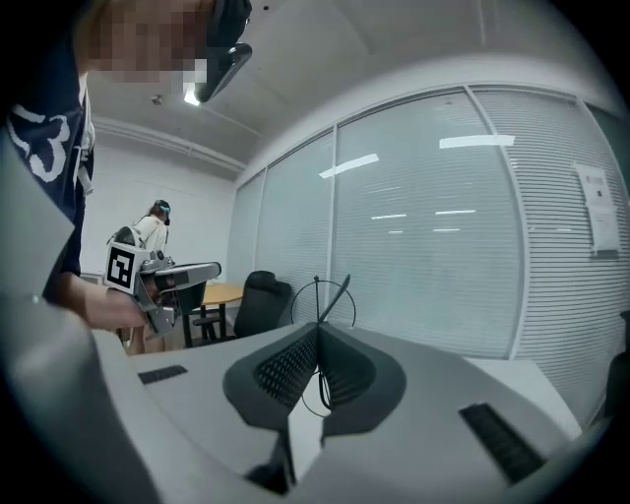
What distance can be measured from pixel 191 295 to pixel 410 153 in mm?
1124

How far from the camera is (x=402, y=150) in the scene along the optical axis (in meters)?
0.73

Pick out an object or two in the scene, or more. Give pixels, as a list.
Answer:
- glasses (338,293)

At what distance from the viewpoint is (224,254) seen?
2.38 meters

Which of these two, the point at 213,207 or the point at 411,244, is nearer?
the point at 411,244

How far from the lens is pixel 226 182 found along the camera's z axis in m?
2.43

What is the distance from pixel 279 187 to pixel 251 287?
3.519 feet

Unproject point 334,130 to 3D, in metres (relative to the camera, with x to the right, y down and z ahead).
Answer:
(0.147, -1.039, 1.075)

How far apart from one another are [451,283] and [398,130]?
0.97 m

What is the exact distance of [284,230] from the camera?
1.37 metres

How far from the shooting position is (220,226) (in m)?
2.34

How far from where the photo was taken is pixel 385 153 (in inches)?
31.62

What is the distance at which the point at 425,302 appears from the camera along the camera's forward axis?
0.62 m

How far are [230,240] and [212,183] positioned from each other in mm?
1136

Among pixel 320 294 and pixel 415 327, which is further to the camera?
pixel 320 294

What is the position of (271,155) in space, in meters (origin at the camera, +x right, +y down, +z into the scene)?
(-0.614, -1.281, 1.744)

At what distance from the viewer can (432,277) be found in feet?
2.00

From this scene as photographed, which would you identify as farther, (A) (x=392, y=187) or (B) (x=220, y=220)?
(B) (x=220, y=220)
